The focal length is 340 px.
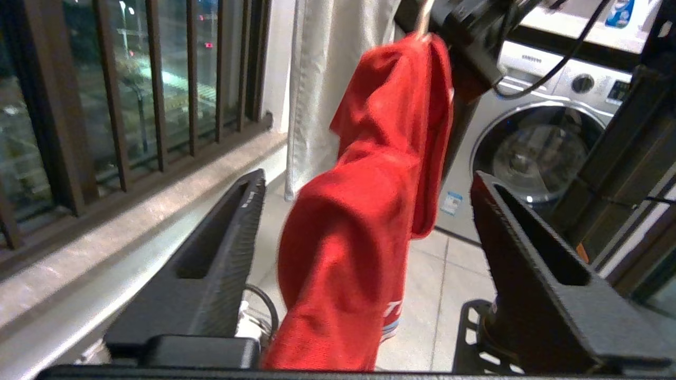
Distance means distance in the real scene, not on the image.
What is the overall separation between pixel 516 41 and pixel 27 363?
1.604 metres

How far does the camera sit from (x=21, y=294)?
0.657 meters

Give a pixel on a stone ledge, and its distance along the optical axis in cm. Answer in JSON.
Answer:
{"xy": [132, 221], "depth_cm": 85.8}

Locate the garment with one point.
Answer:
(348, 237)

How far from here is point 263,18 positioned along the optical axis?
47.43 inches

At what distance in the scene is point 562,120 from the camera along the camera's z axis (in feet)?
4.111

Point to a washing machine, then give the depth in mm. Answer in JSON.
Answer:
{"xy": [538, 153], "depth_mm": 1362}

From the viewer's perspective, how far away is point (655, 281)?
1.266 m

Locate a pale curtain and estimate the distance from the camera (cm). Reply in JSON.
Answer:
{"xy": [338, 79], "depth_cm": 80.9}

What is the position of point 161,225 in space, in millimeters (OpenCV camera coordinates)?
(-470, 83, 902)

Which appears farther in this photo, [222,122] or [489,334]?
[222,122]

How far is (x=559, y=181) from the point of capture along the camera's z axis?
1.375 metres

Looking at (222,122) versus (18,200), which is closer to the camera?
(18,200)

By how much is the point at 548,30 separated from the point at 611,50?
207 mm

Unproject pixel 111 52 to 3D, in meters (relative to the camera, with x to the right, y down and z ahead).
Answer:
(-0.479, -0.298, 0.713)

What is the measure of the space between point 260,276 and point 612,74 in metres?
1.355

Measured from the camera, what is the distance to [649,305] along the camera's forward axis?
4.255 ft

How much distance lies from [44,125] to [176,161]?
0.379 metres

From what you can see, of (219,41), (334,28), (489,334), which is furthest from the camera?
(219,41)

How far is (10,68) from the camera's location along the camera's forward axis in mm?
613

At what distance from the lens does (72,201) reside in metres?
0.750
